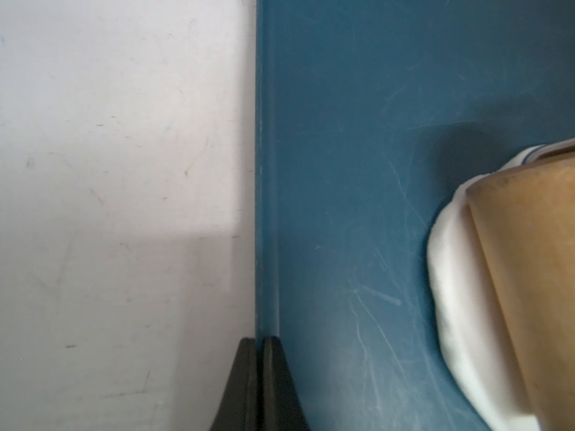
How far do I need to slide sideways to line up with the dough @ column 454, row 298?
right 2.9 inches
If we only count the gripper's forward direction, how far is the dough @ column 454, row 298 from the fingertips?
0.3 inches
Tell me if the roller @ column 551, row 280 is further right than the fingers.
yes
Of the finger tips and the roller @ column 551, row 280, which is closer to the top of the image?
the roller @ column 551, row 280
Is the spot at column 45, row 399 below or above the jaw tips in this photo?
below
